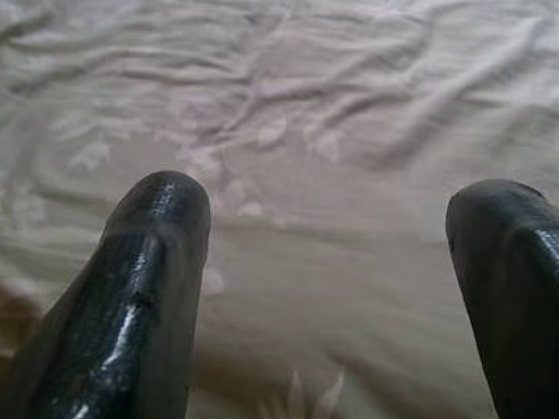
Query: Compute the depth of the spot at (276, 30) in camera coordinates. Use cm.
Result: It's about 53.7 cm away.
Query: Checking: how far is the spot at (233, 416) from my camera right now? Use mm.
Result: Its depth is about 333 mm.
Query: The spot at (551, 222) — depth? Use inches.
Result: It's roughly 3.0 in from the lens.
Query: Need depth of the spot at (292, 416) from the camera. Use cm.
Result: It's roughly 32.9 cm from the lens.
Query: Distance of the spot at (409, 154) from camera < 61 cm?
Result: Yep
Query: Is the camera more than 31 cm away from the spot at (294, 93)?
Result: Yep
